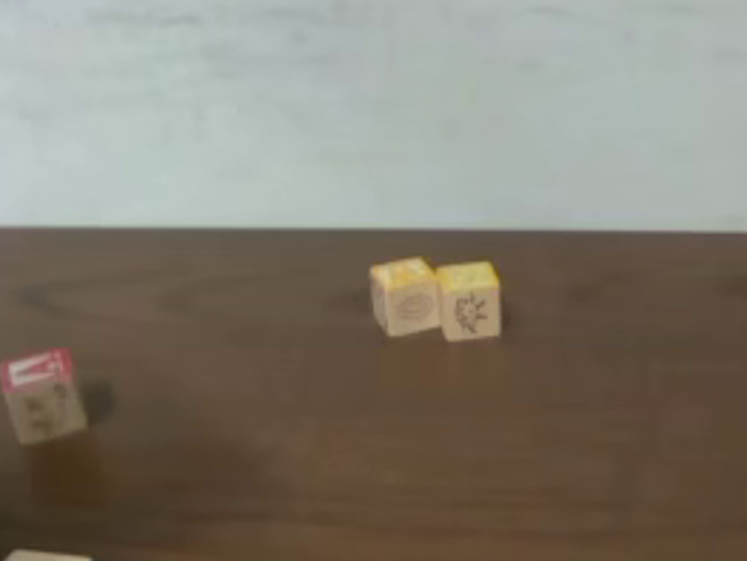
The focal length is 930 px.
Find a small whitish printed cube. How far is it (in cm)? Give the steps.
Pixel: (406, 291)
Endpoints: (404, 260), (404, 334)
Span in the image = 334 - 260 = 74 px
True span ≈ 3.9 cm
Depth = focal length · true span / span in the image = 930 · 3.9 / 74 = 49.0 cm
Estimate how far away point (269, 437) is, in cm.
41.6
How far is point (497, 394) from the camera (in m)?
0.44
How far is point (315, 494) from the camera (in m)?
0.38
